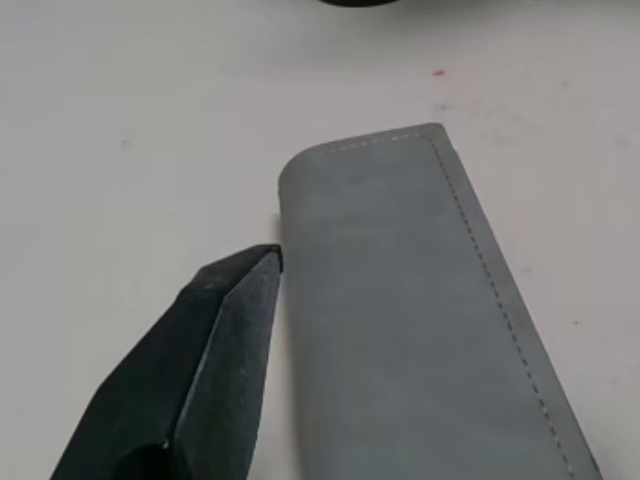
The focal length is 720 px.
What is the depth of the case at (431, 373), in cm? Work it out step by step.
True size ≈ 5.6 cm
Edges: (301, 432), (534, 328)
Size in pixels = sqrt((534 - 301)^2 + (432 - 328)^2) = 255 px
Distance = focal length * true size / size in pixels = 720 * 5.6 / 255 = 15.8 cm
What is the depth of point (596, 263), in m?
0.219
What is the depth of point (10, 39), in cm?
37.1
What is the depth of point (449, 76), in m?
0.318
